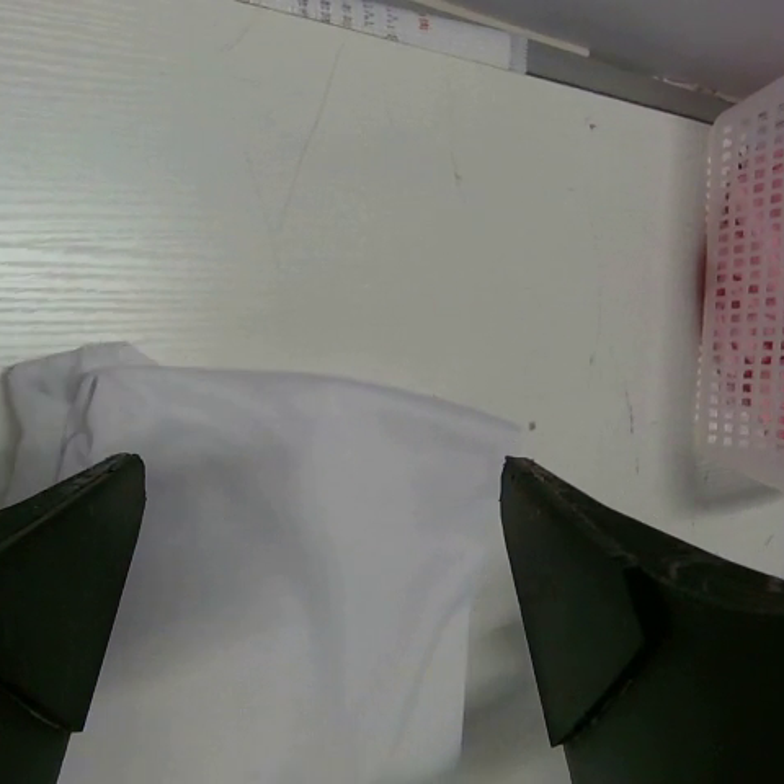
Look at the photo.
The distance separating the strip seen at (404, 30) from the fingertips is 28.7cm.
